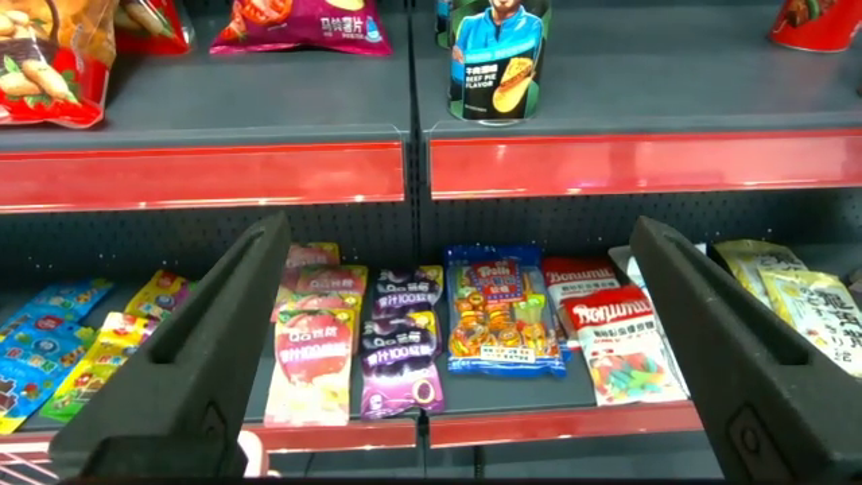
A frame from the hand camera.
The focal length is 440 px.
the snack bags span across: 0.118 meters.
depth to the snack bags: 0.627 meters.
